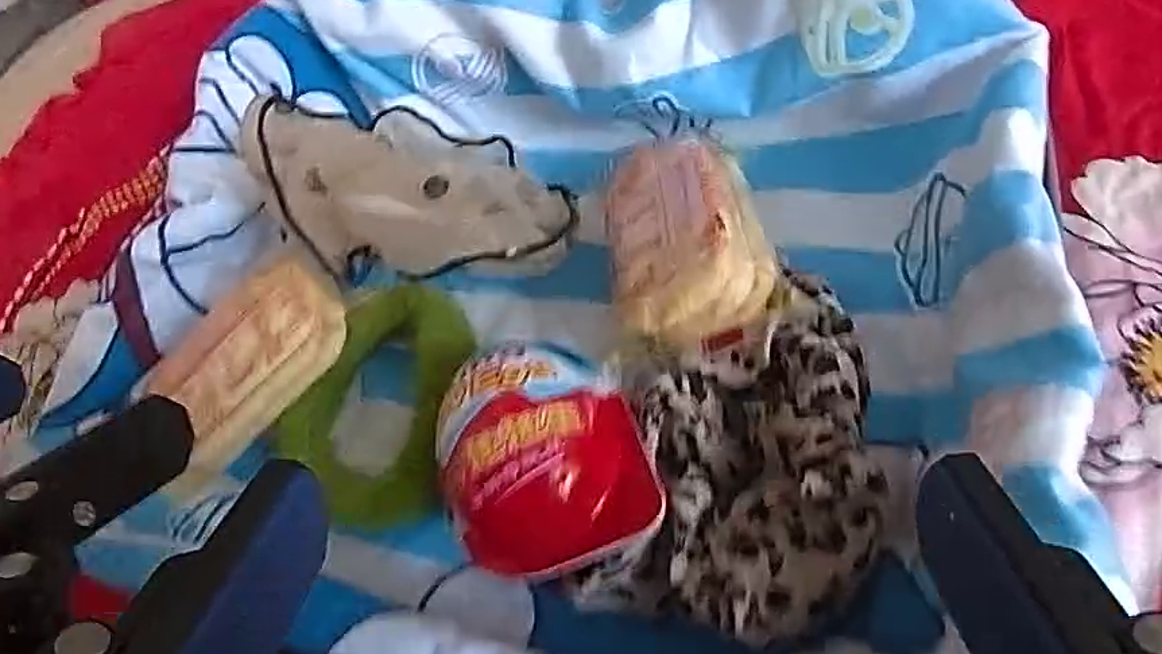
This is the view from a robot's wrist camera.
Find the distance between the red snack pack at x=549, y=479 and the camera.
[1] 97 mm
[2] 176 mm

2

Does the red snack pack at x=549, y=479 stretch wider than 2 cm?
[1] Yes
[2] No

1

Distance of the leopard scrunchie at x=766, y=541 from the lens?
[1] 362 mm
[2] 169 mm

2

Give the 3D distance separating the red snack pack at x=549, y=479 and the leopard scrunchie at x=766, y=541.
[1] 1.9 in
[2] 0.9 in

1

